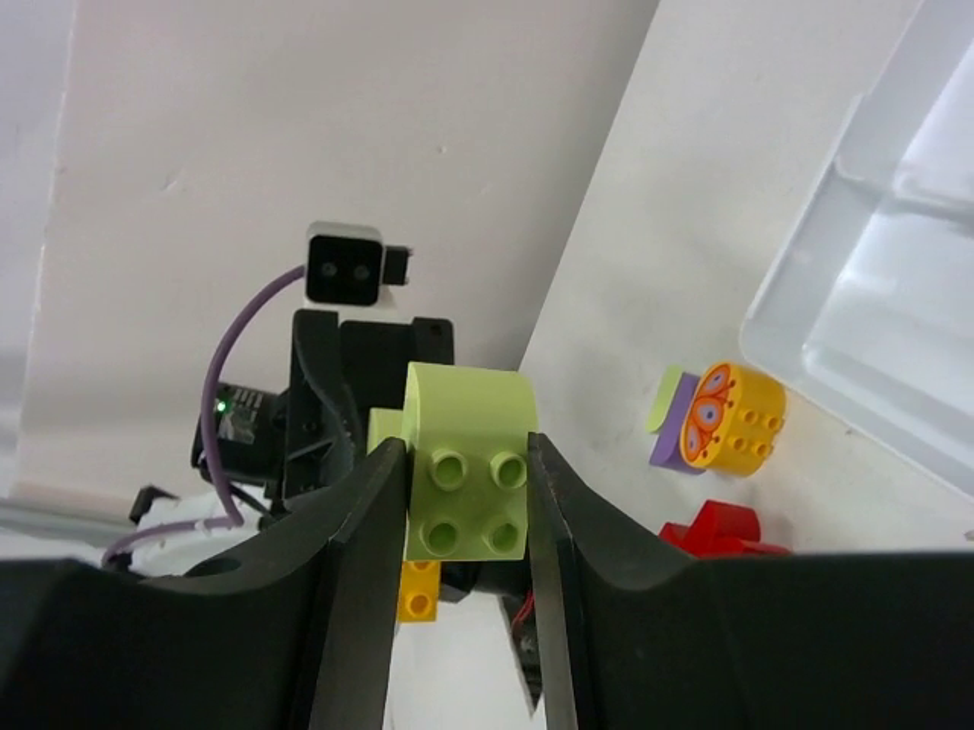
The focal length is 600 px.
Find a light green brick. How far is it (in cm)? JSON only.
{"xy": [467, 479], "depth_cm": 14.0}
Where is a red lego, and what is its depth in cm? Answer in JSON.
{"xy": [716, 528], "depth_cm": 31.4}
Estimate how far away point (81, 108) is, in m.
0.608
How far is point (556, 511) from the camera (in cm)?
9.4
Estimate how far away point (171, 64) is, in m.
0.611
